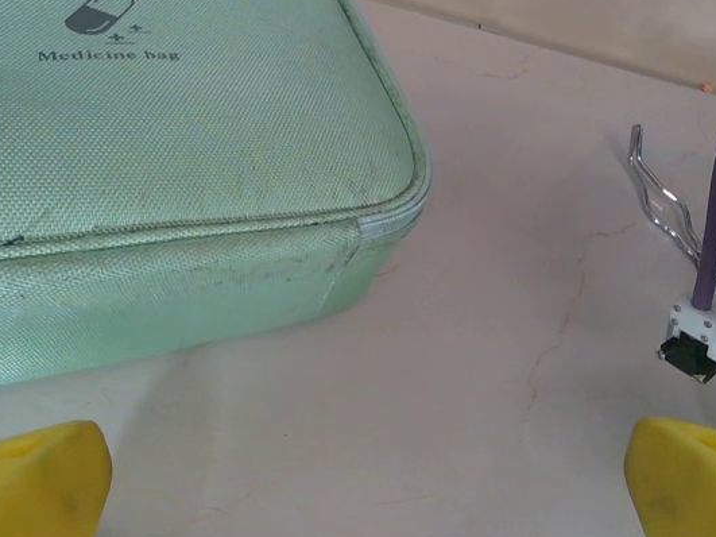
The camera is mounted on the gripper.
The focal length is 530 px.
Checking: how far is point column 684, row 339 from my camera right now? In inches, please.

Estimated at 9.7 in.

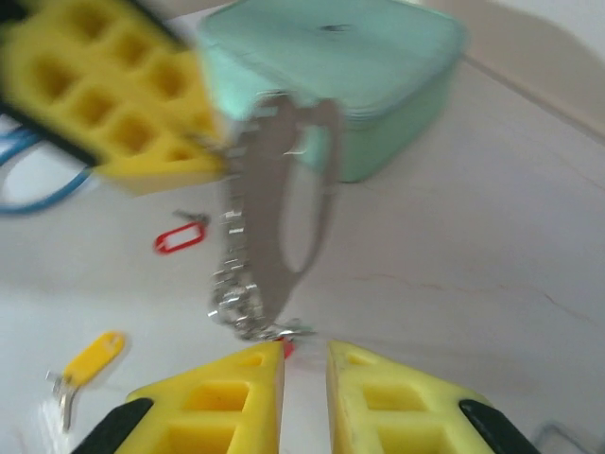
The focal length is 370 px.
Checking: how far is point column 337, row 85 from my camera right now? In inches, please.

Estimated at 13.9 in.

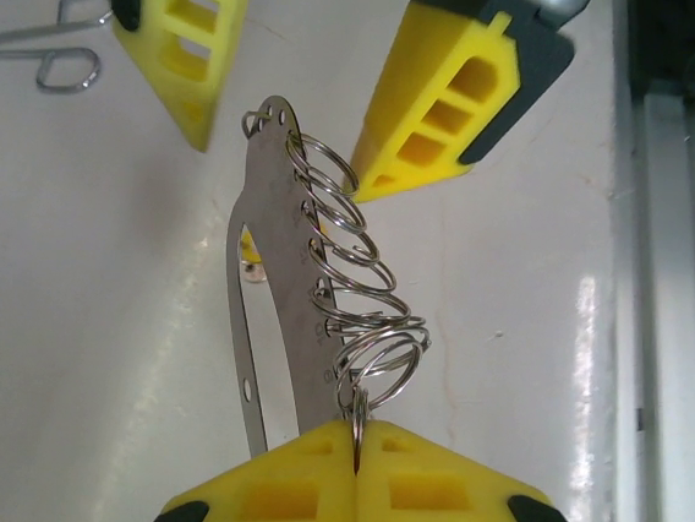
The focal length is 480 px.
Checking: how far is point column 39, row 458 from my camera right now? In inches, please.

Estimated at 9.1 in.

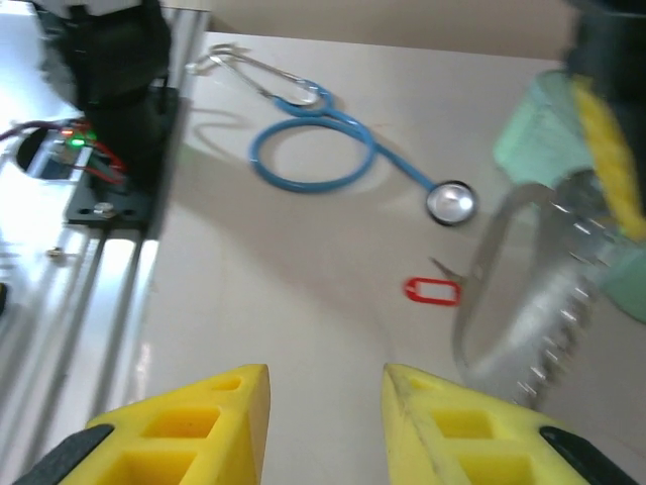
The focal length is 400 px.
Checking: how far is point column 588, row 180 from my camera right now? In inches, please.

Estimated at 5.6 in.

